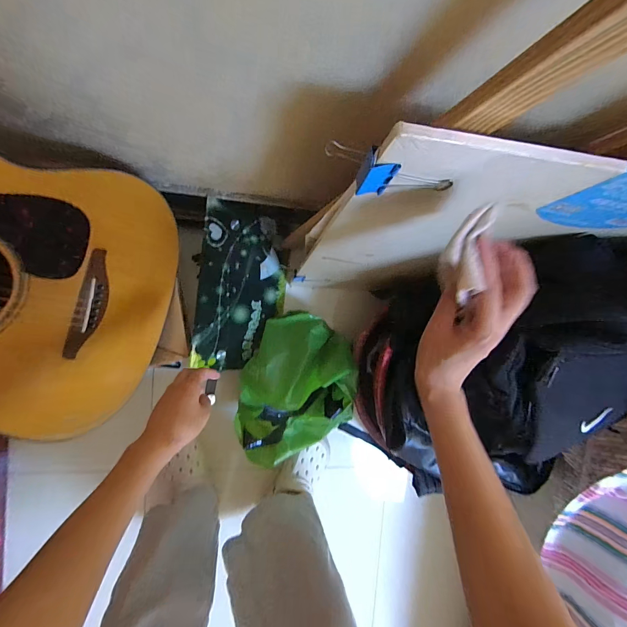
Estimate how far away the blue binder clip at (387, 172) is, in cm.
29.5
